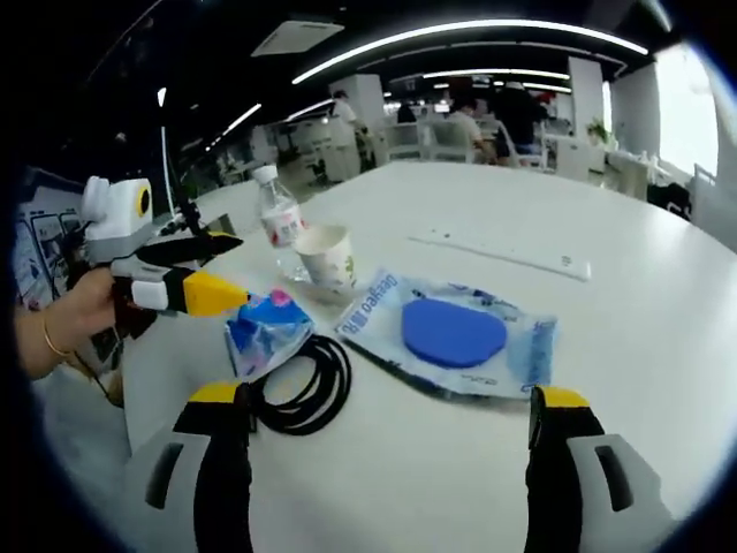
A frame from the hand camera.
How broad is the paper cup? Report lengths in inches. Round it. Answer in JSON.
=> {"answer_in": 2}
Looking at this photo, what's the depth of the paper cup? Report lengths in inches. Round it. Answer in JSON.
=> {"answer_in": 11}
